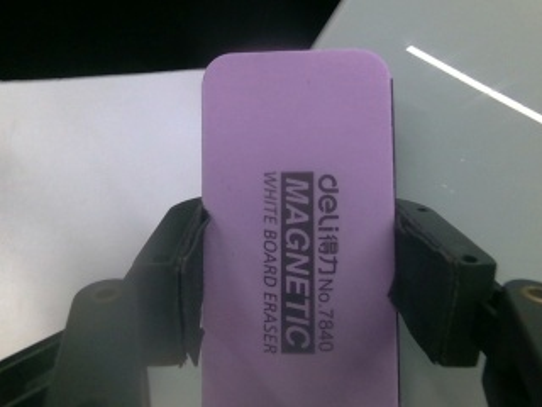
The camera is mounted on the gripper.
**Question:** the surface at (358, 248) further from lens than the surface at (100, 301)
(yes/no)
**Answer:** Yes

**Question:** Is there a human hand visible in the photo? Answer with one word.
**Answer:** No

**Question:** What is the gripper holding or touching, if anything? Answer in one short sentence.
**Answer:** The gripper is holding a purple magnetic whiteboard eraser.

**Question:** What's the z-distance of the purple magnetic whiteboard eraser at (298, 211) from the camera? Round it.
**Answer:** 0.09 m

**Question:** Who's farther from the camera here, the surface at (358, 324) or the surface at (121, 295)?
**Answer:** The surface at (358, 324)

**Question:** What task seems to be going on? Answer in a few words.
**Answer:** Gripping a whiteboard eraser

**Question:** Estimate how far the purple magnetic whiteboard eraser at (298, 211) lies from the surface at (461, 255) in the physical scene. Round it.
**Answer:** 0.04 m

